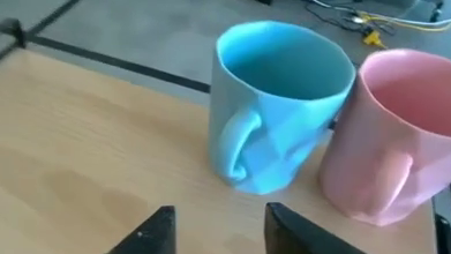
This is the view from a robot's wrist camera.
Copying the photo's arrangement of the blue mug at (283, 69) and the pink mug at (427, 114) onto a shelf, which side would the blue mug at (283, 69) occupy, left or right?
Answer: left
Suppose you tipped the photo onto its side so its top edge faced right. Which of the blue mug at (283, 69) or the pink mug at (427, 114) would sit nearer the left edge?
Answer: the pink mug
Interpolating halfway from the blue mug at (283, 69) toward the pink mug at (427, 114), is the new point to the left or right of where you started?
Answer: right
